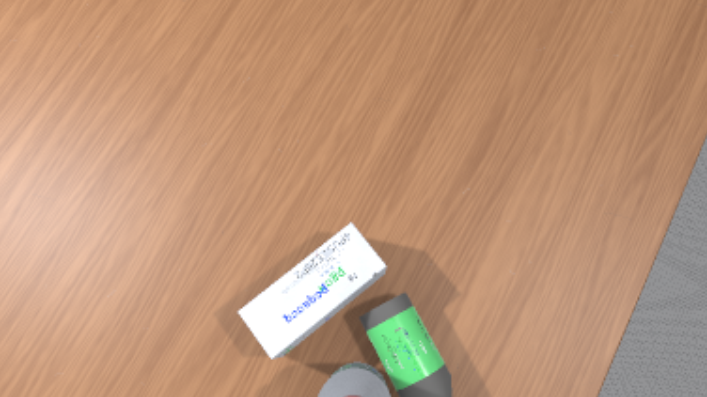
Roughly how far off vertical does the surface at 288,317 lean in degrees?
90
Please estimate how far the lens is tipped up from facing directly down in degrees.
13
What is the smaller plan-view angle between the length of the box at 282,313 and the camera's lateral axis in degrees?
38
